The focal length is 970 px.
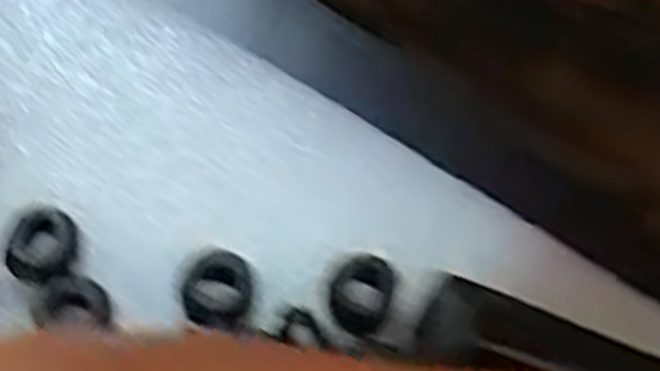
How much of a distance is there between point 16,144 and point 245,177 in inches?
2.31

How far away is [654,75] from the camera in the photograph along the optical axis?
27.9 cm

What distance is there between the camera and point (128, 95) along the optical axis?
25.1 centimetres

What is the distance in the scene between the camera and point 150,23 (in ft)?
0.85

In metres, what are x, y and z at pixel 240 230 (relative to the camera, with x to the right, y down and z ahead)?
(-0.022, 0.011, 0.241)

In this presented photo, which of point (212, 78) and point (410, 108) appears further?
point (410, 108)

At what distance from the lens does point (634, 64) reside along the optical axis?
279 millimetres

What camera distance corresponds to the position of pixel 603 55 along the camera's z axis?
282 millimetres

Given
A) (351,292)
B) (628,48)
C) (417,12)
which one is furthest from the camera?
(417,12)

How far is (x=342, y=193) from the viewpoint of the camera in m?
0.25

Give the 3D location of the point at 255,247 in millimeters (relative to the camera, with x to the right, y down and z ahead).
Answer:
(-18, 15, 240)

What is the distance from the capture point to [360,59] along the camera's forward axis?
0.32 meters

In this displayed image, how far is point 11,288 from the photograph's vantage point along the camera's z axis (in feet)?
0.72

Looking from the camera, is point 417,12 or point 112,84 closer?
point 112,84

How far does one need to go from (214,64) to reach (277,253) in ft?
0.18

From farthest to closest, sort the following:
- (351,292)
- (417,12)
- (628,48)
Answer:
(417,12) → (628,48) → (351,292)

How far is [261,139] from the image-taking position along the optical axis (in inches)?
9.79

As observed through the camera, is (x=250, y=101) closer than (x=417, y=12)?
Yes

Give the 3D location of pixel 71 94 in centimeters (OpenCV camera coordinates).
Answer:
(-6.7, -2.4, 24.8)

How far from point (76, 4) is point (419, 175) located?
10.2 cm

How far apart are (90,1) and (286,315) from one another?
103mm

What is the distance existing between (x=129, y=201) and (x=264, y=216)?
3.4 cm

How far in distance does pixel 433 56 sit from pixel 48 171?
0.446ft
